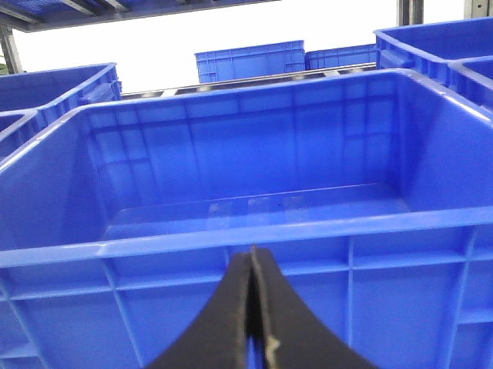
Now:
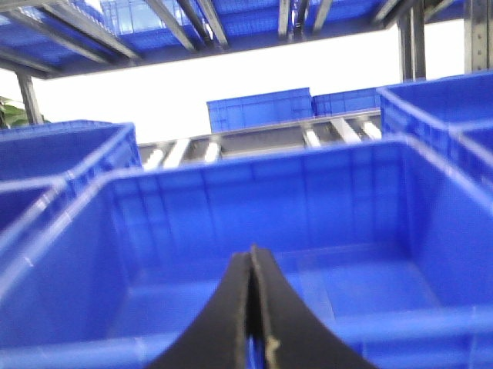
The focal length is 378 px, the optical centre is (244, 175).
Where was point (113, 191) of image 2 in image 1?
[89, 123]
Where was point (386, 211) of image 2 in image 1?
[377, 150]
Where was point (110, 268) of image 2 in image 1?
[87, 203]
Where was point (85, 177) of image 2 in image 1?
[60, 110]
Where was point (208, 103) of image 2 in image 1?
[196, 55]
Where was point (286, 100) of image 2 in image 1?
[278, 54]
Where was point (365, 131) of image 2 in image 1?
hidden
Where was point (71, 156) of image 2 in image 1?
[49, 99]
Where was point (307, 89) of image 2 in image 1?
[301, 42]
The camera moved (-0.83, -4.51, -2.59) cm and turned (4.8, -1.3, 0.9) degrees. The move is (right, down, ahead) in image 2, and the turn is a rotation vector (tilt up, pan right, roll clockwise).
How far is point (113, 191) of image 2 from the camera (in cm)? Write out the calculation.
Same point in image 1: (89, 123)
Lens distortion: small
Without the rotation = (89, 123) rotated by (-4.8, 1.3, -0.9) degrees = (100, 158)
Disparity in y = 158 − 191 = -33 px
Pixels from centre = 158 − 175 = -17 px
Depth = (focal length × move down − pixels from centre × move ahead) ÷ disparity = (378 × (-4.51) − (-17) × (-2.59)) ÷ (-33) = (-1704.78 − 44.03) ÷ (-33) = -1748.81 ÷ (-33) = 53.0 cm
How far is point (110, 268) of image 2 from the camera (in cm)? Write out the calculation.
Same point in image 1: (87, 203)
Lens distortion: small
Without the rotation = (87, 203) rotated by (-4.8, 1.3, -0.9) degrees = (96, 237)
Disparity in y = 237 − 268 = -31 px
Pixels from centre = 237 − 175 = 62 px
Depth = (focal length × move down − pixels from centre × move ahead) ÷ disparity = (378 × (-4.51) − 62 × (-2.59)) ÷ (-31) = (-1704.78 − (-160.58)) ÷ (-31) = -1544.2 ÷ (-31) = 49.8 cm
